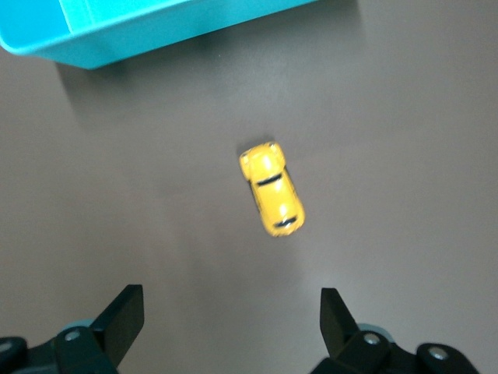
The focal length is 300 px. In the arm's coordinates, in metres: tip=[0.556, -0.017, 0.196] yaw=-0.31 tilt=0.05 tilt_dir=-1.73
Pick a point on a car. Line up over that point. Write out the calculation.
Car: at (271, 189)
Spot straight below the gripper: (241, 218)
Error right in the image: about 0.034 m
Error up in the image: about 0.040 m
Image right, in the arm's axes = (cos(yaw), sin(yaw)) = (cos(-0.31), sin(-0.31)) = (0.952, -0.305)
Image up, in the arm's axes = (-sin(yaw), cos(yaw)) = (0.305, 0.952)
Move = error right * image right + error up * image up = 0.034 * (0.952, -0.305) + 0.040 * (0.305, 0.952) = (0.045, 0.028) m
New position = tip + move = (0.556, -0.017) + (0.045, 0.028) = (0.601, 0.011) m
Distance to move = sqrt(0.045^2 + 0.028^2) = 0.053 m
Lined up to begin with (within 0.02 m)? 0.053 >= 0.02, so no
